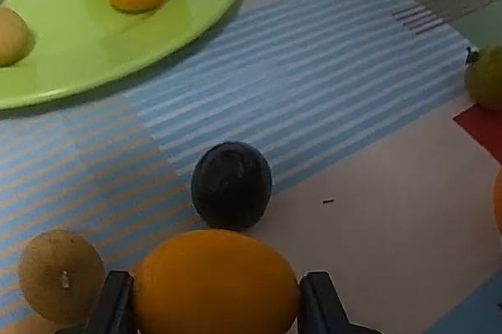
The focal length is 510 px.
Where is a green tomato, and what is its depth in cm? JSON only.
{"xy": [494, 77], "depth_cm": 18.7}
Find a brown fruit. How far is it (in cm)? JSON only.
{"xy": [61, 276], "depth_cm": 13.0}
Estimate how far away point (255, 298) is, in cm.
10.3
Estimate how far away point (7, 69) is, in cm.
20.4
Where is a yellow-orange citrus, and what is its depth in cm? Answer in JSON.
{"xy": [215, 323], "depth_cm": 9.9}
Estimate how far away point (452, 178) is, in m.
0.177
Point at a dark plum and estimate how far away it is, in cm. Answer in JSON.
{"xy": [231, 187], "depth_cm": 15.2}
